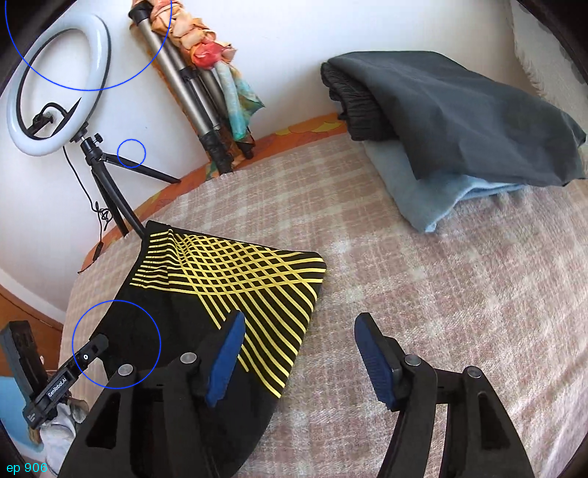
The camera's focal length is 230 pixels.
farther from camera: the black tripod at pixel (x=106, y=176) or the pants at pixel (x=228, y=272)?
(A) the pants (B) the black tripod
(B) the black tripod
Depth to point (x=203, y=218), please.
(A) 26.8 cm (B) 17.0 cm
(A) 26.8 cm
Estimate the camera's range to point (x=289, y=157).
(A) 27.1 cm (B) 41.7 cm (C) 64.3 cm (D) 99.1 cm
(A) 27.1 cm
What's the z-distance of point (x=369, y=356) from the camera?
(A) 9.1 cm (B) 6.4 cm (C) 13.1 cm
(A) 9.1 cm
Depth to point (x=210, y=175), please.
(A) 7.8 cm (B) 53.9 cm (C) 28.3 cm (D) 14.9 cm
(C) 28.3 cm
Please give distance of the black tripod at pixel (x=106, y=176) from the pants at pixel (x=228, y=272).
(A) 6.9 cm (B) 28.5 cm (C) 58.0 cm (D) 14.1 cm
(B) 28.5 cm
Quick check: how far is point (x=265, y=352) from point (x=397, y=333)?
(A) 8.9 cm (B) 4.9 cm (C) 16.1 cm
(A) 8.9 cm
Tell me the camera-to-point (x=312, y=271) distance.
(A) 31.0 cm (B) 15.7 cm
(B) 15.7 cm
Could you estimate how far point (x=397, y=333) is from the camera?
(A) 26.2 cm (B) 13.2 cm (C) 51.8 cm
(B) 13.2 cm
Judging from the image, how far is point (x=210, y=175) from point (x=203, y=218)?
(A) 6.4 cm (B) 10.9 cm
(A) 6.4 cm
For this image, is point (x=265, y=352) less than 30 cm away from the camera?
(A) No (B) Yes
(B) Yes
